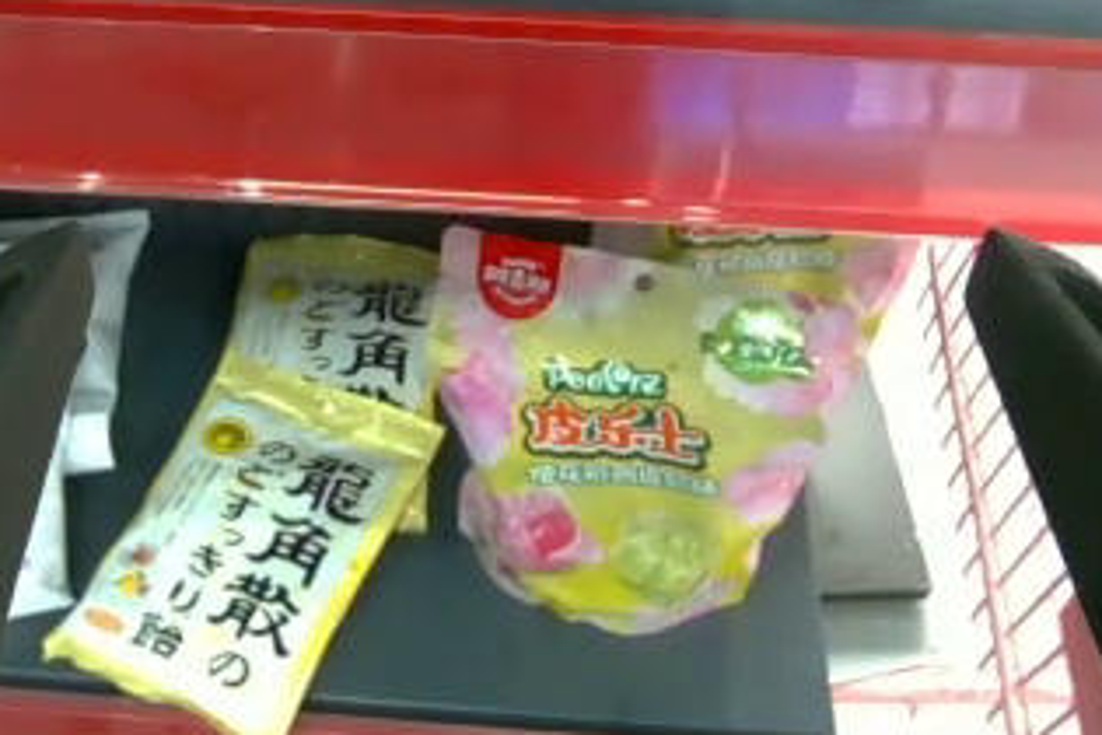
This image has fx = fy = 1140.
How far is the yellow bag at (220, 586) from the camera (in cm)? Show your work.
Real span ≈ 18.1 cm
Edge pixels: (162, 697), (323, 390)
Span in pixels = √((323 - 162)² + (697 - 390)²) = 347 px
Depth = focal length × real span / span in pixels = 1140 × 18.1 / 347 = 59.5 cm
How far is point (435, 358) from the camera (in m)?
0.507
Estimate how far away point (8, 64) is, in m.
0.236
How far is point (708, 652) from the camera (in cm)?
56.8
